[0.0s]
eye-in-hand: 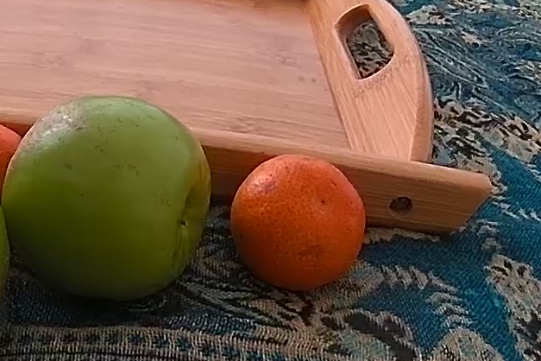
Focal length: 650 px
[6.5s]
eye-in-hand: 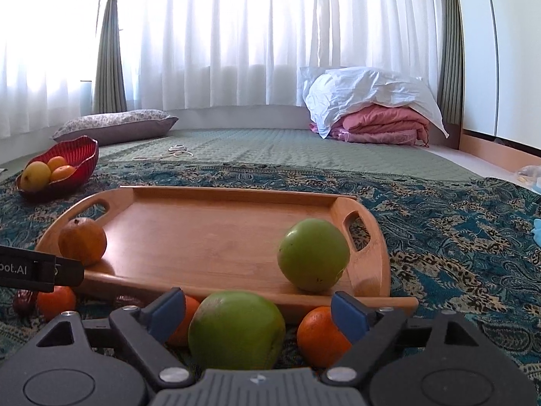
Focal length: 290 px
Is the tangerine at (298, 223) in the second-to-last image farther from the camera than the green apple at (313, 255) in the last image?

nope

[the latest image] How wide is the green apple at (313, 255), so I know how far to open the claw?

around 5.5 cm

